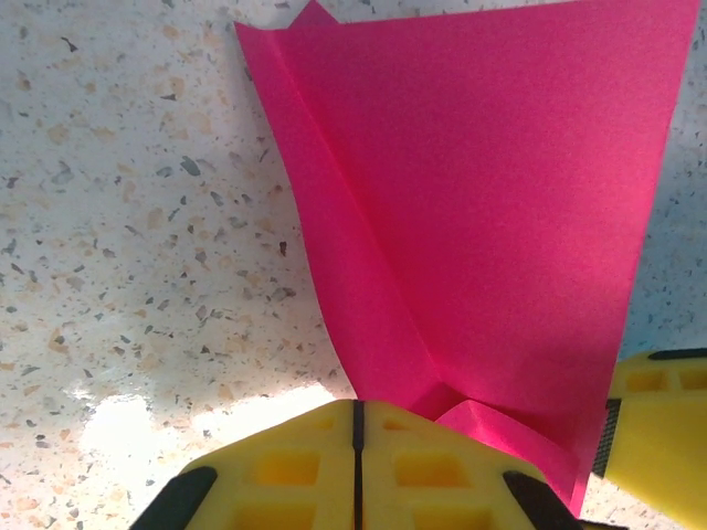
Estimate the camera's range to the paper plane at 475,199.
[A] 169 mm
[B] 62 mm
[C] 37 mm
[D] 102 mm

D

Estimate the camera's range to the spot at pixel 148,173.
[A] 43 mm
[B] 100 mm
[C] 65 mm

B

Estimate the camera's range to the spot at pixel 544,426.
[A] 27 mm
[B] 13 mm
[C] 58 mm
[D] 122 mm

D

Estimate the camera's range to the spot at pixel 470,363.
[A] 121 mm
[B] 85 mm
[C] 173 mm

A

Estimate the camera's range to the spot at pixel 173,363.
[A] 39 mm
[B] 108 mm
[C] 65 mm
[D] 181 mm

B

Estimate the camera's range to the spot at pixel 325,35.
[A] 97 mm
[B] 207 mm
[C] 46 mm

A

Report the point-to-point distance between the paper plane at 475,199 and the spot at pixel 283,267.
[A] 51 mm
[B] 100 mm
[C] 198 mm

A

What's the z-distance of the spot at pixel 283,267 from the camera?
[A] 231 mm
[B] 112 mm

B

